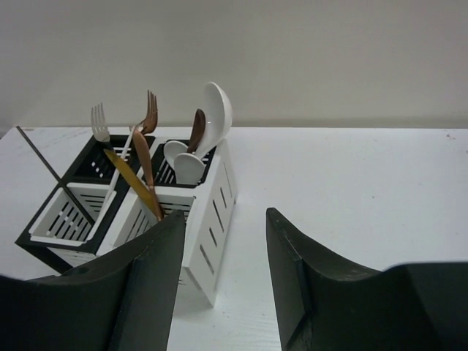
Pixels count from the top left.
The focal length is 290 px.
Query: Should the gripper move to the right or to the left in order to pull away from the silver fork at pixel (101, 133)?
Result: right
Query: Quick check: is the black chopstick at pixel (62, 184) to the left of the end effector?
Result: yep
